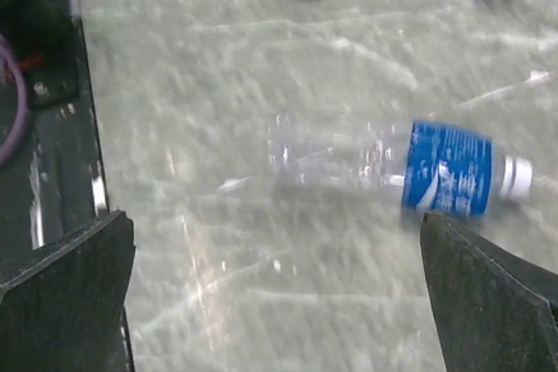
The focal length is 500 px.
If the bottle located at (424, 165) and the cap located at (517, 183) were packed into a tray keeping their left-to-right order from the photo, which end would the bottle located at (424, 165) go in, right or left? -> left
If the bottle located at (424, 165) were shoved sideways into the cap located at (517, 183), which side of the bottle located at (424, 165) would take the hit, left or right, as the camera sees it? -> right
